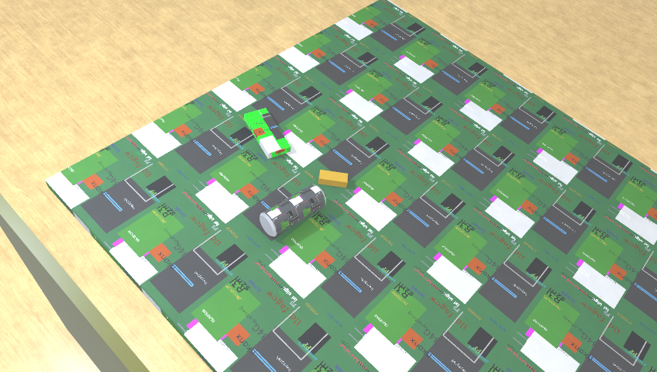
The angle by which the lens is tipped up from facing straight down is 38 degrees.
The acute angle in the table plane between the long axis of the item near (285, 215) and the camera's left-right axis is 40 degrees.
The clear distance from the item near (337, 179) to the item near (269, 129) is 89 mm.
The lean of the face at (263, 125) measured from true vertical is 90 degrees.
